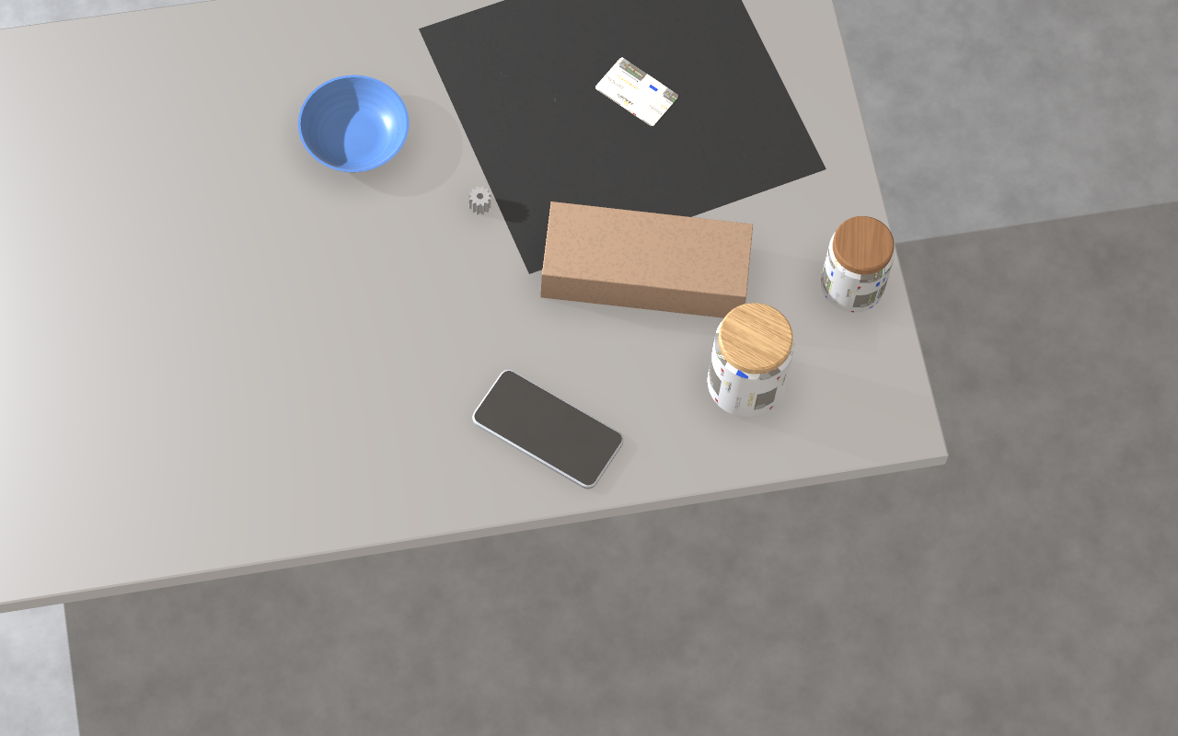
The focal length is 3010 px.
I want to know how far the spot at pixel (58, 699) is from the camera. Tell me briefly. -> About 3.86 meters from the camera.
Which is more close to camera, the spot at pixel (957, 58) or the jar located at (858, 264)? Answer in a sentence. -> The jar located at (858, 264) is nearer the lens.
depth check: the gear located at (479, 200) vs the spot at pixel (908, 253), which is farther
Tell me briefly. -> The spot at pixel (908, 253).
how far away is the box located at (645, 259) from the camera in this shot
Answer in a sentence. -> I'd estimate 3.41 meters.
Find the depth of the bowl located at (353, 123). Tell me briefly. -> 3.53 meters, roughly.
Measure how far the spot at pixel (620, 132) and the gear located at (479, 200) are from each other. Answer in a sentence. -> That's roughly 0.20 meters.
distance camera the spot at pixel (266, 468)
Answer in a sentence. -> I'd estimate 3.35 meters.
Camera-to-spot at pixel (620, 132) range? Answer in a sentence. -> I'd say 3.55 meters.
